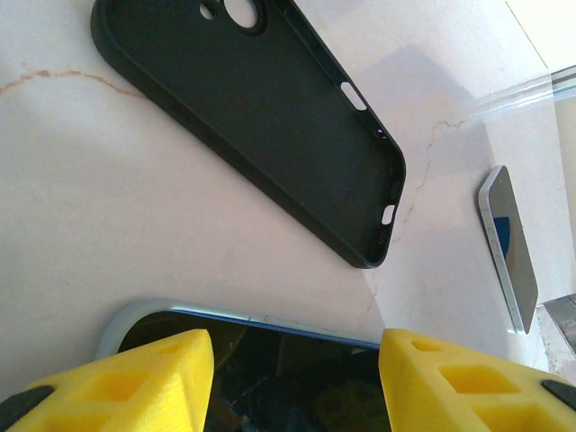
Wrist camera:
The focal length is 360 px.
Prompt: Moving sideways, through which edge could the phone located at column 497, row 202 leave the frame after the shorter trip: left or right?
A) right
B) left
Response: A

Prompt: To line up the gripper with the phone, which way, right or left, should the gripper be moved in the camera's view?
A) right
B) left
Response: A

